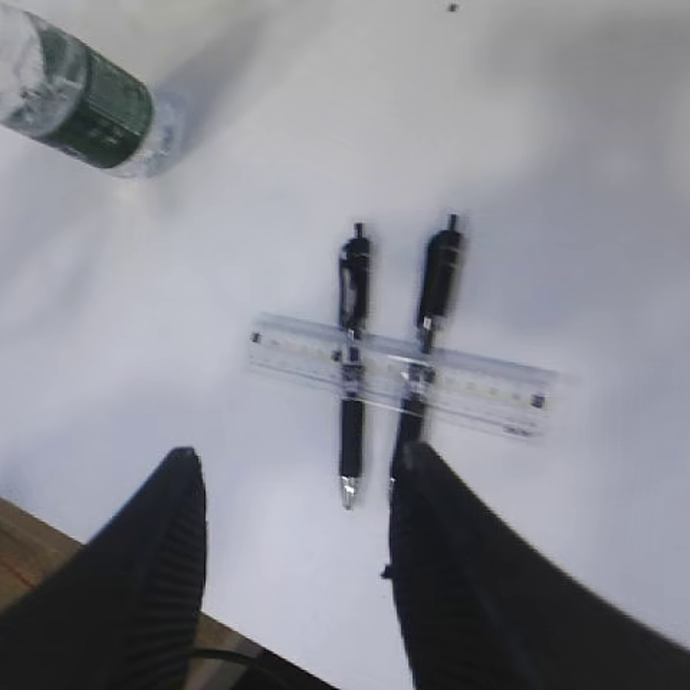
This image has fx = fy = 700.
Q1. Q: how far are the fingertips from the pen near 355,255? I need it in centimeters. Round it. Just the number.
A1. 25

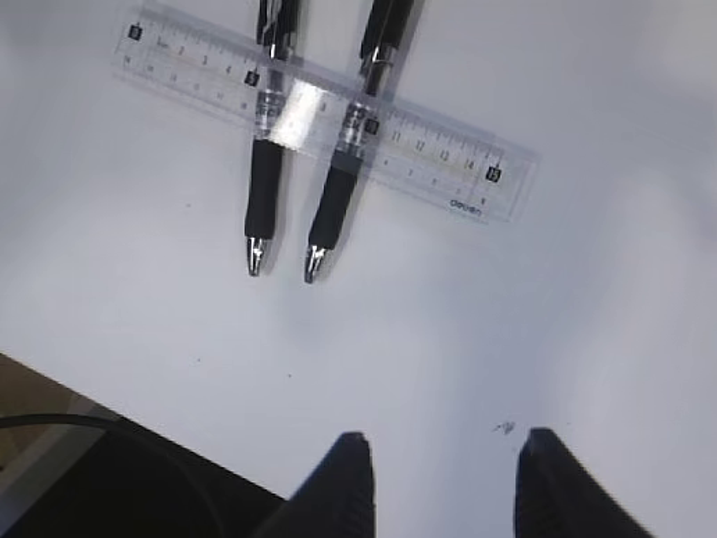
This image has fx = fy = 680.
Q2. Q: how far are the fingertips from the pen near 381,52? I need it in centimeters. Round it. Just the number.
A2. 19

